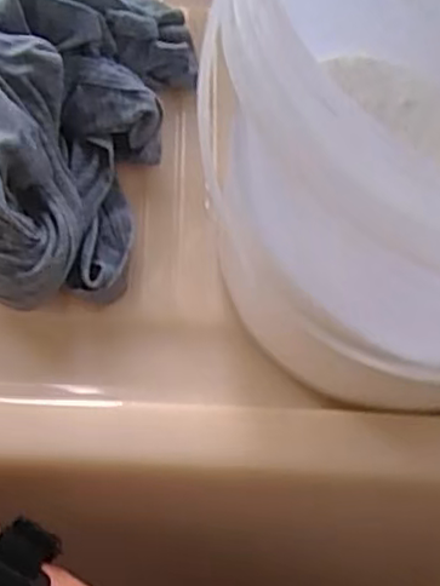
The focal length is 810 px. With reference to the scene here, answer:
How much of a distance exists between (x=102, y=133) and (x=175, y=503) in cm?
19.4

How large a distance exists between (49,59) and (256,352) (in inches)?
6.83

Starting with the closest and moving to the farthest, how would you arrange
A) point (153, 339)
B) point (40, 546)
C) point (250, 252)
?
point (40, 546) < point (250, 252) < point (153, 339)

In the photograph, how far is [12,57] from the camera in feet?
1.28

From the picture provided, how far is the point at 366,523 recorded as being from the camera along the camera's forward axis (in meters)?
0.41

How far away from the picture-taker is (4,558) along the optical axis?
0.29 m

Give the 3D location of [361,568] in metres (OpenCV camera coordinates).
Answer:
(0.081, 0.159, 0.465)

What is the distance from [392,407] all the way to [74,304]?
0.16 metres

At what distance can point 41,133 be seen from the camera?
1.258ft

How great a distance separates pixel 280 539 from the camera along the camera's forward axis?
42.7 cm

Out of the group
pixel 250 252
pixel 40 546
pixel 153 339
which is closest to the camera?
pixel 40 546

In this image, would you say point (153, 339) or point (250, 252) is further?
point (153, 339)

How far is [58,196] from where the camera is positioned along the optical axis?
1.270 ft

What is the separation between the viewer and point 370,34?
16.21 inches

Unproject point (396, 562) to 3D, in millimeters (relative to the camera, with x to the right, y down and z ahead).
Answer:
(98, 151, 456)

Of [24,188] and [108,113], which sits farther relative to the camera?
[108,113]

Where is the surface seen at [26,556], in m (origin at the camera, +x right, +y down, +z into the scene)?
(-0.074, 0.100, 0.298)

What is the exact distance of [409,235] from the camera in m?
0.25

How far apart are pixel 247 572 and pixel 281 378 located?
0.14 metres

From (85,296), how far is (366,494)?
0.542 feet

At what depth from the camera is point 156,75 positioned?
465 millimetres

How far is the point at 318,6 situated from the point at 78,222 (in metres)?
0.15
